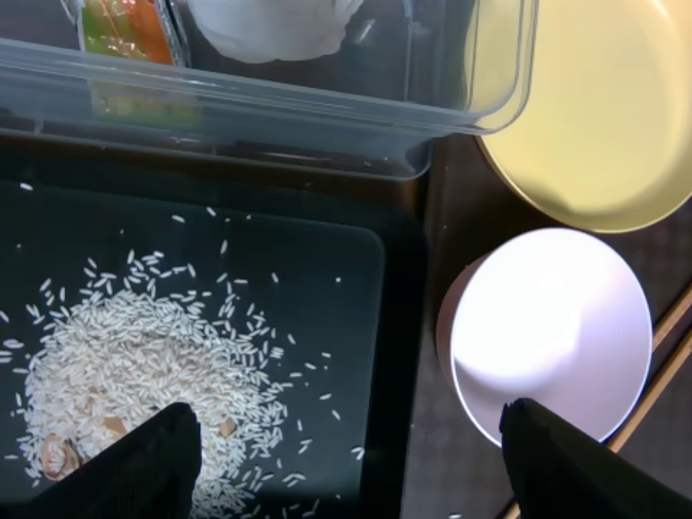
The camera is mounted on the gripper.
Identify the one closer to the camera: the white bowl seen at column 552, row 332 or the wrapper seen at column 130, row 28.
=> Comparing how far the white bowl seen at column 552, row 332 and the wrapper seen at column 130, row 28 are from the camera, the nearer is the wrapper.
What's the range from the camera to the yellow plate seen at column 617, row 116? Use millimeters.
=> The yellow plate seen at column 617, row 116 sits 303 mm from the camera.
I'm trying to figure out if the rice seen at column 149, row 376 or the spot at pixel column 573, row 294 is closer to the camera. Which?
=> From the camera's viewpoint, the closer of the rice seen at column 149, row 376 and the spot at pixel column 573, row 294 is the rice seen at column 149, row 376.
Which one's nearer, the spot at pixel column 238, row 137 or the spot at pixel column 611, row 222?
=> Between the spot at pixel column 238, row 137 and the spot at pixel column 611, row 222, the one more in the foreground is the spot at pixel column 238, row 137.
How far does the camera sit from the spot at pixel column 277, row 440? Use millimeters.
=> The spot at pixel column 277, row 440 sits 254 mm from the camera.
